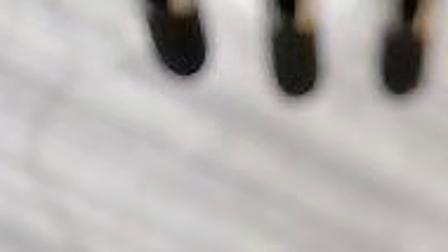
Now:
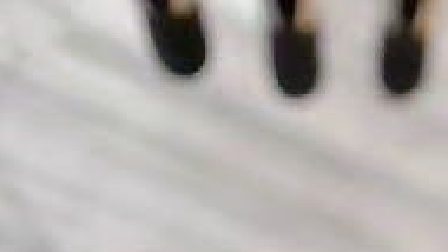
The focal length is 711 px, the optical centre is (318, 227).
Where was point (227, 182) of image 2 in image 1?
[273, 205]
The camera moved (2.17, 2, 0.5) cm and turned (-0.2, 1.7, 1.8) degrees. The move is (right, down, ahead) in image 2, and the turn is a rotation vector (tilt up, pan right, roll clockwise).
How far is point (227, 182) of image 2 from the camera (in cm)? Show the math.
In image 1: (273, 205)
Lens distortion: small
With the camera's turn undone = (273, 205) rotated by (0.2, -1.7, -1.8) degrees = (251, 204)
Parallax in x = 251 - 227 = 24 px
Pixels from centre = 251 - 318 = -67 px
Depth = (focal length × move right - pixels from centre × move ahead) / parallax = (711 × 2.17 - (-67) × 0.5) / 24 = (1542.87 - (-33.5)) / 24 = 1576.37 / 24 = 65.7 cm
